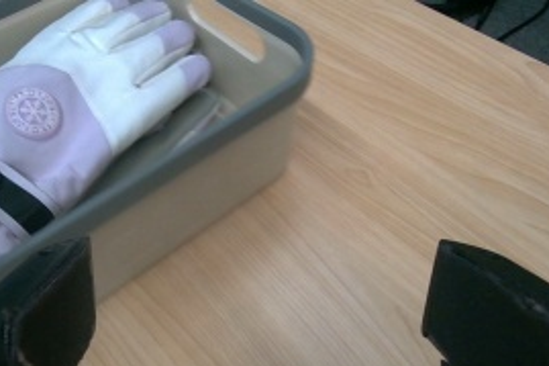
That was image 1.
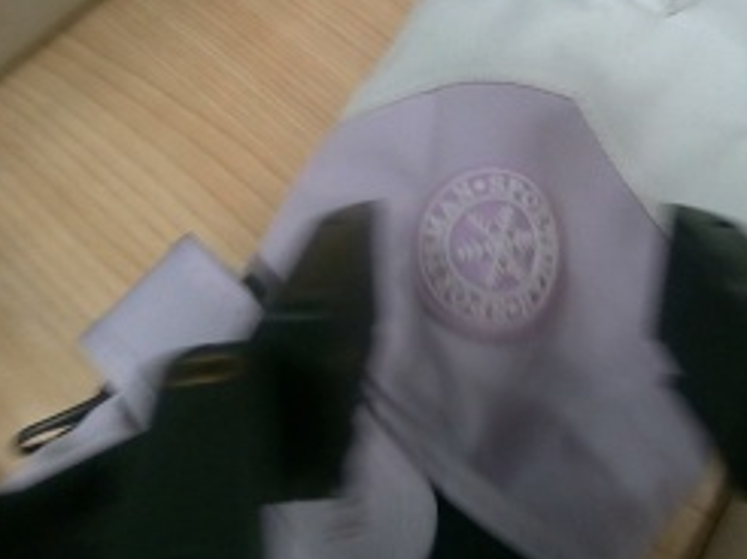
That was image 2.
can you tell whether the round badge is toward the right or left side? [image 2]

right

